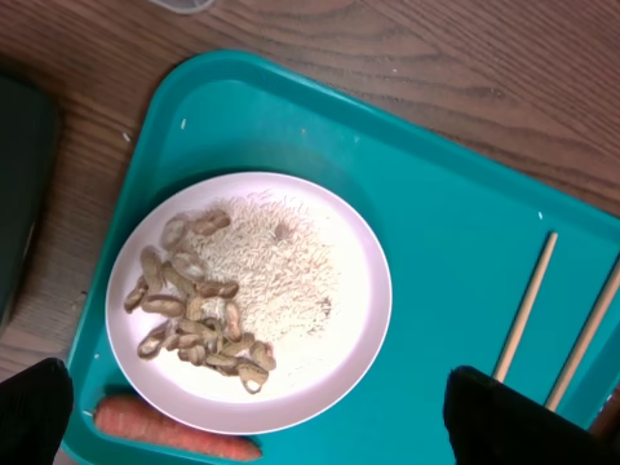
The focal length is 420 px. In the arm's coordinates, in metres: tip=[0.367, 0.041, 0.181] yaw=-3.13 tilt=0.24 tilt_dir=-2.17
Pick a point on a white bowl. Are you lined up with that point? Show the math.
White bowl: at (202, 398)
Going straight down, the gripper lands at: (219, 215)
Error right in the image: about -0.015 m
Error up in the image: about -0.133 m
Image right, in the arm's axes = (cos(yaw), sin(yaw)) = (cos(-3.13), sin(-3.13)) = (-1.000, -0.012)
Image up, in the arm's axes = (-sin(yaw), cos(yaw)) = (0.012, -1.000)
Move = error right * image right + error up * image up = -0.015 * (-1.000, -0.012) + (-0.133) * (0.012, -1.000) = (0.013, 0.133) m
Target = tip + move = (0.367, 0.041) + (0.013, 0.133) = (0.380, 0.174) m
Distance to move = sqrt(0.013^2 + 0.133^2) = 0.134 m
Lined up (within 0.02 m)? 0.134 >= 0.02, so no
